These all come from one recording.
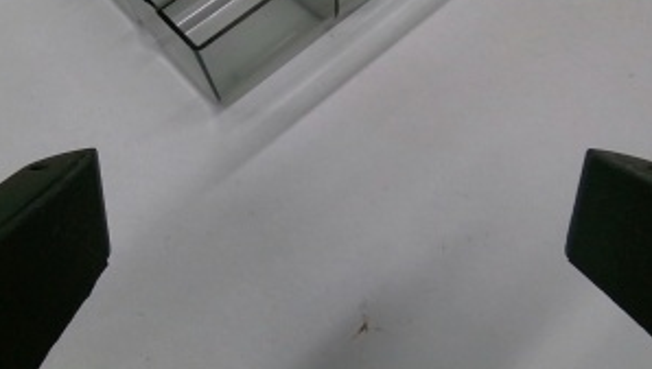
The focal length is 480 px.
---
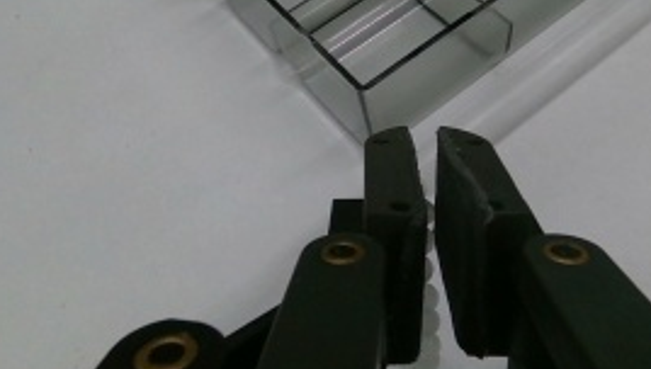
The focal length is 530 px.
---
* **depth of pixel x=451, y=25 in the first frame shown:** 8.0 inches.
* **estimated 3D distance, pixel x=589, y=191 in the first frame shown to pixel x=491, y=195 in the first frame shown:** 3.3 inches.
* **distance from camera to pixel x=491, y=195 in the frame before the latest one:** 6.9 inches.
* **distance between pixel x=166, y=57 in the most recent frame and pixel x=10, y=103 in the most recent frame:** 2.7 inches.
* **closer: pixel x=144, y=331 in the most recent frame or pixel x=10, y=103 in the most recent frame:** Pixel x=144, y=331 in the most recent frame.
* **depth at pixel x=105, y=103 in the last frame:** 9.0 inches.
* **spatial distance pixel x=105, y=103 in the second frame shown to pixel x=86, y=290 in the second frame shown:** 3.1 inches.
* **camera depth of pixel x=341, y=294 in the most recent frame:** 2.6 inches.
